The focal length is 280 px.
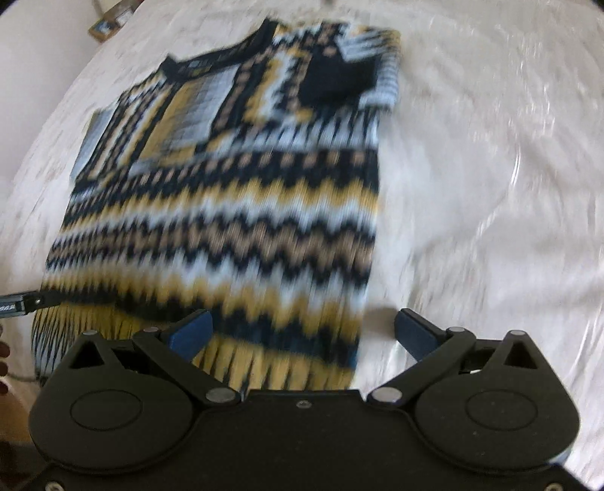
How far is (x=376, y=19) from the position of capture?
237 mm

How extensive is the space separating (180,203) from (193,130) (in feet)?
0.262

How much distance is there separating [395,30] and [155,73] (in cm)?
35.9

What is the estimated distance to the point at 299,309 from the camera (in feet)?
0.496

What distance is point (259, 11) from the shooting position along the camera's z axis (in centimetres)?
32.4

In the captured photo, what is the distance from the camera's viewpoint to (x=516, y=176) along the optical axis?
0.146 m

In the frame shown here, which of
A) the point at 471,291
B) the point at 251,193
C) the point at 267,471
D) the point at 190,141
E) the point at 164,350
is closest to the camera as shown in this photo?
the point at 267,471

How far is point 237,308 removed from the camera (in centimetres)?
16.0

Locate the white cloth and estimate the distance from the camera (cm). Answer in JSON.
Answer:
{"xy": [472, 190], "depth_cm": 15.5}

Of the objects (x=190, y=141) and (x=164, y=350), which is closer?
(x=164, y=350)

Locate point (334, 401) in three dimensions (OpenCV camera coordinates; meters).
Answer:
(0.006, 0.033, 0.056)

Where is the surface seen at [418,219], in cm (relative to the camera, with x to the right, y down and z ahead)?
(6.7, -1.9, 16.0)

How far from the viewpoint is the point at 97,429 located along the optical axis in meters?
0.036

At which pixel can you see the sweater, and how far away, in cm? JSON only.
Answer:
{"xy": [233, 211], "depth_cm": 18.4}

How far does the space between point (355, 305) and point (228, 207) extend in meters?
0.107

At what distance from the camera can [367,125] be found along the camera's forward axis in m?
0.183

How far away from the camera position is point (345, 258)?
0.151 metres

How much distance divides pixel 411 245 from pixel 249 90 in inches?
7.90

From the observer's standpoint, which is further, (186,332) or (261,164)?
(261,164)
